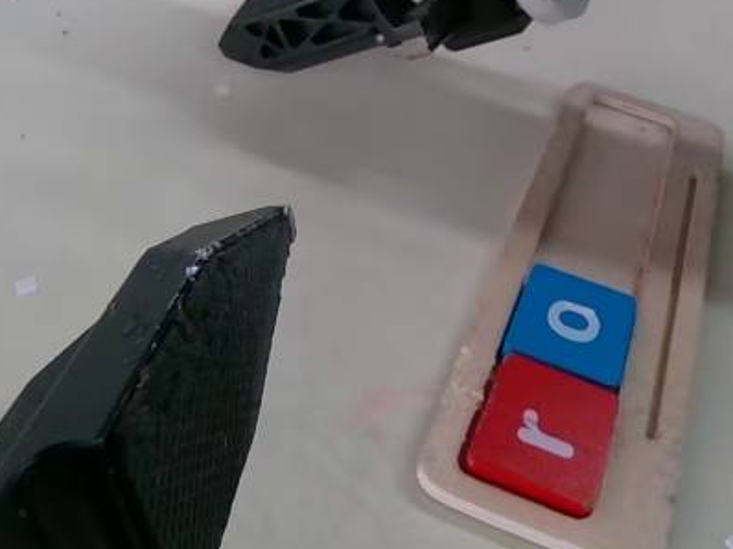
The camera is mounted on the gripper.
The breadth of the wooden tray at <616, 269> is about 0.061 m.
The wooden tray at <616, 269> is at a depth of 0.219 m.
